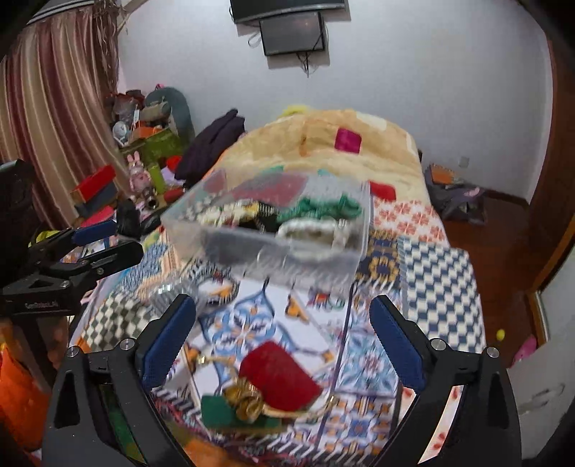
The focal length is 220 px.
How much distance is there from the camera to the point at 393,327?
7.9cm

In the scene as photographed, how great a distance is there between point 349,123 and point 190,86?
148.3 cm

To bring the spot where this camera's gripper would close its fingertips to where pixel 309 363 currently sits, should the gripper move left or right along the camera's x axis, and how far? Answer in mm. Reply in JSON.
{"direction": "right", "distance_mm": 27}

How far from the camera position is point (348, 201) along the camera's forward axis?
10.19 inches

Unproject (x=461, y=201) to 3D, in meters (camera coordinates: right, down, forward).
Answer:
(1.066, -0.217, 0.981)

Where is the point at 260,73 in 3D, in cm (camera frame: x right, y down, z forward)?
(-14.2, -115.5, 124.3)

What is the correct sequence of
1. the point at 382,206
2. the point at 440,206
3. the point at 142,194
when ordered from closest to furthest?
the point at 382,206 < the point at 142,194 < the point at 440,206

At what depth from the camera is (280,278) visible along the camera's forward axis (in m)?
0.27

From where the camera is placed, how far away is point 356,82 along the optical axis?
1.12 metres

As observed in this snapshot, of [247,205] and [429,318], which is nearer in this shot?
[429,318]

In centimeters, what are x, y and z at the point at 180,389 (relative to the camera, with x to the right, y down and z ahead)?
(-10.4, 15.8, 17.4)

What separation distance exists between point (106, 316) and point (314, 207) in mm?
341

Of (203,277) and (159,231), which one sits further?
(159,231)

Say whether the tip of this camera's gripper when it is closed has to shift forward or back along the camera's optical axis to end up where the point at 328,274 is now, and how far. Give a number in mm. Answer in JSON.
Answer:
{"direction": "forward", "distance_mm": 104}

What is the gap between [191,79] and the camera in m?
1.35

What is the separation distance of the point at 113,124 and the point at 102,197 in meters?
1.12

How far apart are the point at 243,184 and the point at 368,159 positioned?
0.43 m

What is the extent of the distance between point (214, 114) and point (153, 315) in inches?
69.10

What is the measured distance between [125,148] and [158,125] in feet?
1.13

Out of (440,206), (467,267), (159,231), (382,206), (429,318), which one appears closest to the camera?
(429,318)

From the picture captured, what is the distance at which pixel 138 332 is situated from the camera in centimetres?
22.4

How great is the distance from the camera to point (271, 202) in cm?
42.6

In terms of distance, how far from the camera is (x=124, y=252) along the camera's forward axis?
0.427ft

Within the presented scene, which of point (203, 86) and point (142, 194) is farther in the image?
point (203, 86)

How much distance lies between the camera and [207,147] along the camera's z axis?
843 millimetres

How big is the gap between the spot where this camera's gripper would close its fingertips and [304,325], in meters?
0.12

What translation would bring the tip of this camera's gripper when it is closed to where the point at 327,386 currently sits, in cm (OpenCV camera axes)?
(4.3, 10.4, 4.5)
